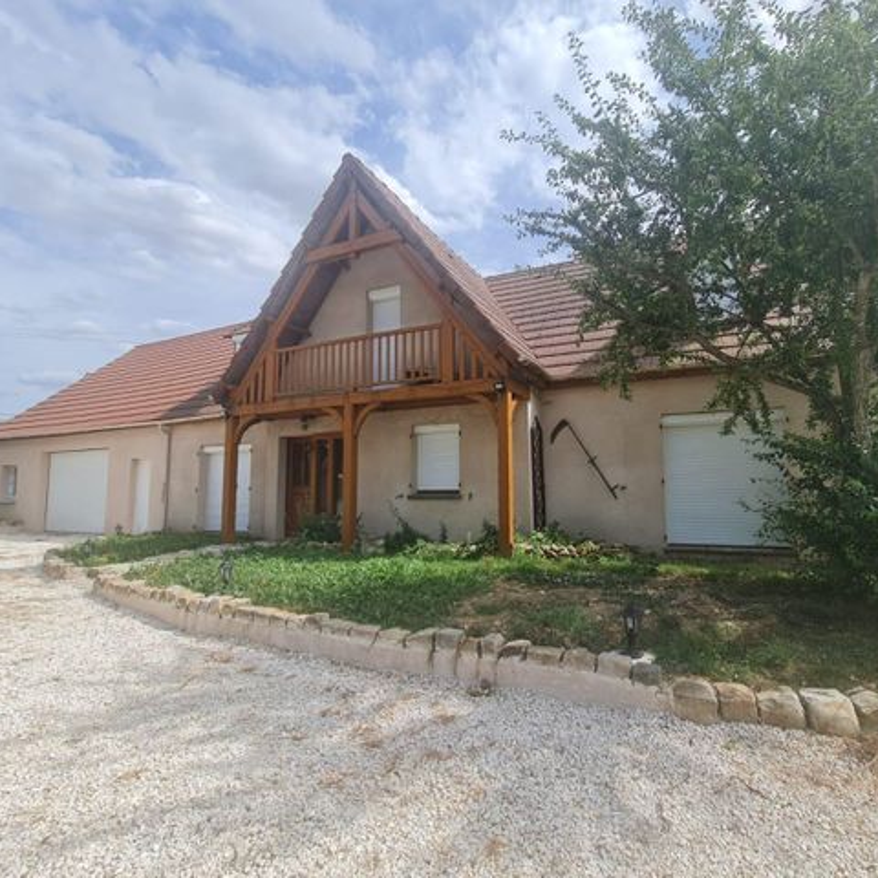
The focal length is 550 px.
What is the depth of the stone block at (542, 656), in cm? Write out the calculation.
Endpoints: (526, 653), (562, 657)
Real size ≈ 27.8 cm
Apparent size = √((562 - 526)² + (657 - 653)²) = 36 px
Depth = focal length · real size / apparent size = 550 · 27.8 / 36 = 424.7 cm
